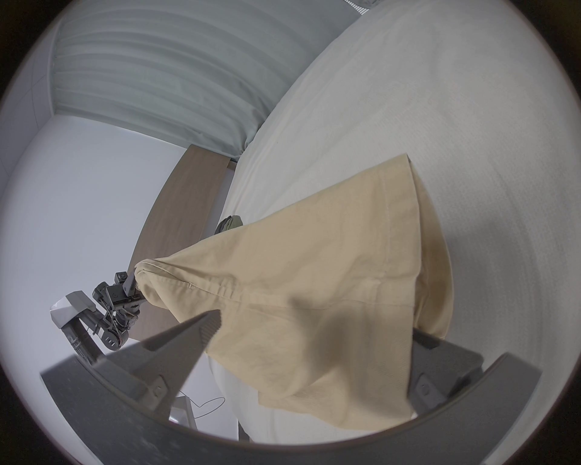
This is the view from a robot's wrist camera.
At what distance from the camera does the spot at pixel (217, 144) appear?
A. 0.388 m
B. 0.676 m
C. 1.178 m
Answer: C. 1.178 m
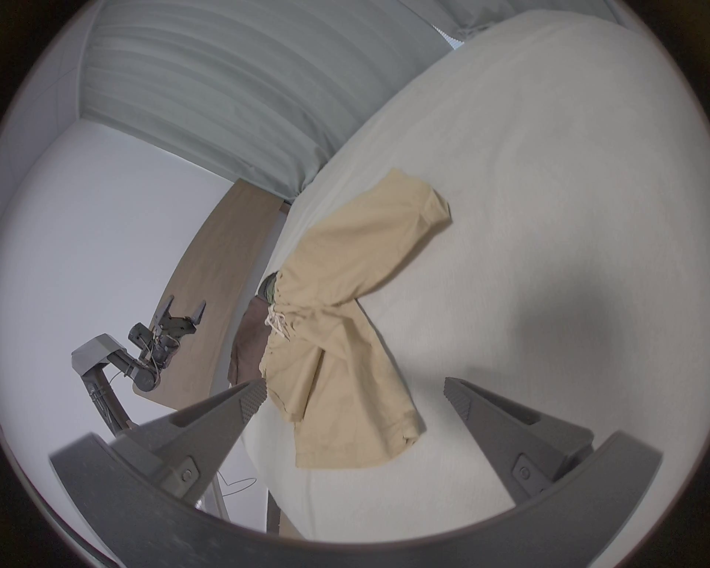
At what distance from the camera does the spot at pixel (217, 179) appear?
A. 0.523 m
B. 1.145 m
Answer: B. 1.145 m
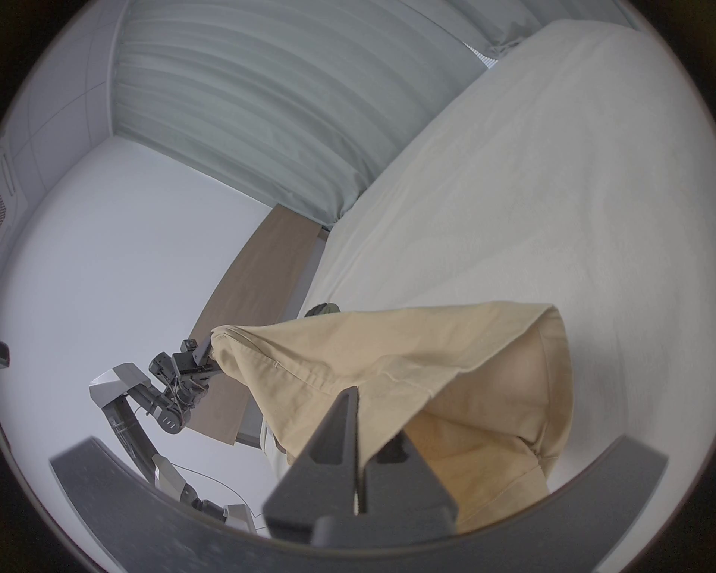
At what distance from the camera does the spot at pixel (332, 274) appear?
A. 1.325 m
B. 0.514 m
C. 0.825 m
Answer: C. 0.825 m
